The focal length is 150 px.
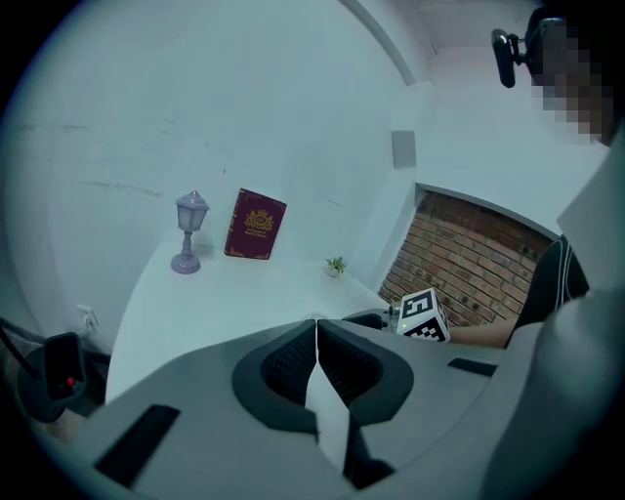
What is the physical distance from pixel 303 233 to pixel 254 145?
0.384 m

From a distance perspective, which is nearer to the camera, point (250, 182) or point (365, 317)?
point (365, 317)

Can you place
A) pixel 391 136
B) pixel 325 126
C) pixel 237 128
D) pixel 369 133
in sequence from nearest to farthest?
pixel 237 128 < pixel 325 126 < pixel 369 133 < pixel 391 136

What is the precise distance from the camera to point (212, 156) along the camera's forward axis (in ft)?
1.109

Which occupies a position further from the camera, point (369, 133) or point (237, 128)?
point (369, 133)

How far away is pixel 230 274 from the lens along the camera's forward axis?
372 millimetres

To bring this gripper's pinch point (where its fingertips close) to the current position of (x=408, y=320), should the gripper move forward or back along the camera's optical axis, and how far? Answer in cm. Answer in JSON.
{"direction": "forward", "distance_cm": 6.9}

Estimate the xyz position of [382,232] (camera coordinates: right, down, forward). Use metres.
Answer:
(0.415, -0.099, 0.846)

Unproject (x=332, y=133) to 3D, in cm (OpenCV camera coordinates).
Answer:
(7.5, -47.3, 50.8)

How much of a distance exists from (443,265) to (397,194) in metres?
0.511

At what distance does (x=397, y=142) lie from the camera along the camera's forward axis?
27.21 inches

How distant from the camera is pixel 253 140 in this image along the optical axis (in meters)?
0.380

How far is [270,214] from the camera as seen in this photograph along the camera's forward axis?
18.82 inches

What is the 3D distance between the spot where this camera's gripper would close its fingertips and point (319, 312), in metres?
0.292

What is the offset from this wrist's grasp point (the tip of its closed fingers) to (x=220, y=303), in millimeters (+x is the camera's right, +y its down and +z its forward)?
(-204, 60, 158)

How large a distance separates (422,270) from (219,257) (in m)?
1.068

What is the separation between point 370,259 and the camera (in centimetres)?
88.3

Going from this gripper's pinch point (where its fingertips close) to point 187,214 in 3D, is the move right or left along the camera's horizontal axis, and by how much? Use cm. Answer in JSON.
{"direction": "left", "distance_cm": 27.0}

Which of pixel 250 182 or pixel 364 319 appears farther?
pixel 250 182

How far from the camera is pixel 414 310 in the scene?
190 millimetres

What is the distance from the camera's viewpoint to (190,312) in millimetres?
213

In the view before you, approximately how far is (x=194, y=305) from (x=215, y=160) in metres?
0.393

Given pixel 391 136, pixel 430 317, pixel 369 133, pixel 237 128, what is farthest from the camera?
pixel 391 136

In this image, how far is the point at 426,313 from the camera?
164 mm

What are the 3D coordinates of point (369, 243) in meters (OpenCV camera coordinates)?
(0.350, -0.035, 0.893)

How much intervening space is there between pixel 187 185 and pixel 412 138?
1.047 meters

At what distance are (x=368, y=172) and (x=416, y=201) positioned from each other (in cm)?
42.9
